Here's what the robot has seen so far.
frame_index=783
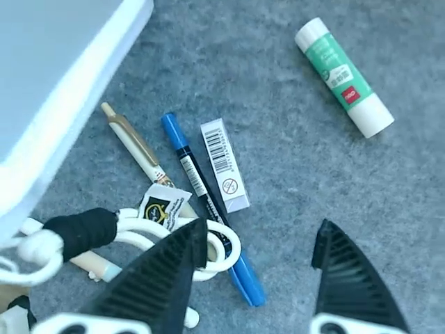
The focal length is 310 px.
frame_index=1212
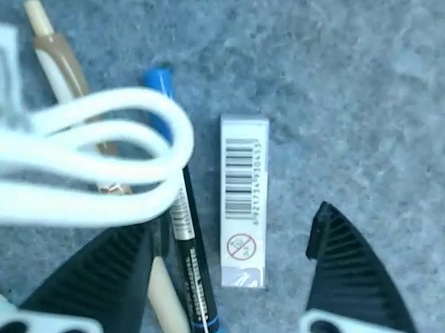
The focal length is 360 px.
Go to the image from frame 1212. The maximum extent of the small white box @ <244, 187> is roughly 2.4 in.
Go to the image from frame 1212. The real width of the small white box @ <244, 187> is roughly 0.6 in.
